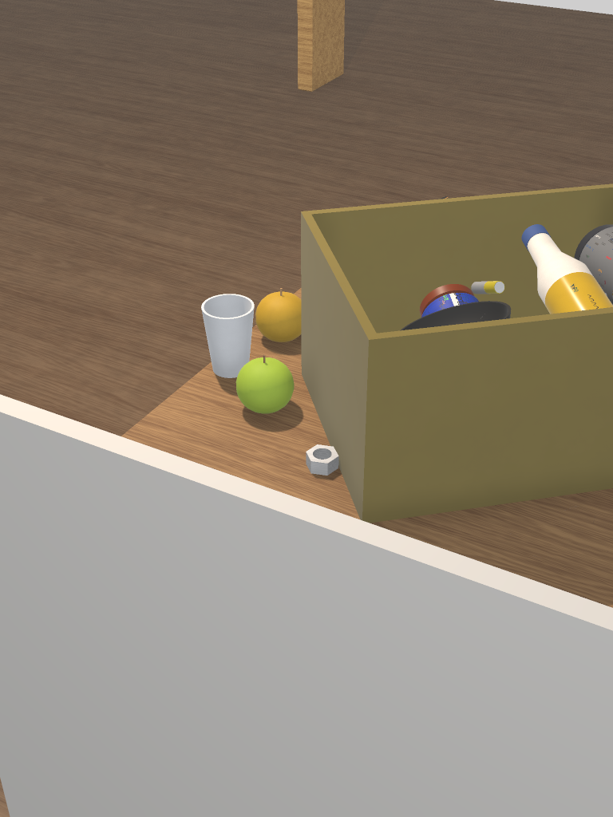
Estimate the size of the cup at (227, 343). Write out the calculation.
Physical size ~ 10.5 cm
Edge pixels: (227, 294), (227, 377)
Size in the image = 377 - 294 = 83 px
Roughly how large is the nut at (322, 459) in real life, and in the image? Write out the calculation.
Physical size ~ 3.5 cm
Edge pixels: (306, 459), (338, 459)
Size in the image = 338 - 306 = 32 px
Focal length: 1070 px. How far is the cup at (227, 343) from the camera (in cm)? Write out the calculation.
Distance = focal length * physical size / size in the image = 1070 * 10.5 / 83 = 135.4 cm
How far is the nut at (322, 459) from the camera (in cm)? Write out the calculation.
Distance = focal length * physical size / size in the image = 1070 * 3.5 / 32 = 117.0 cm
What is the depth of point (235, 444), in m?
1.222
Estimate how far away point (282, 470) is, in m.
1.182
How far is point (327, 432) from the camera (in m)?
1.227
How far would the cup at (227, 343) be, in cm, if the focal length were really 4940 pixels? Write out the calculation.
Distance = focal length * physical size / size in the image = 4940 * 10.5 / 83 = 624.9 cm
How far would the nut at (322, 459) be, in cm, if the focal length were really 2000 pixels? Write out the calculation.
Distance = focal length * physical size / size in the image = 2000 * 3.5 / 32 = 218.8 cm
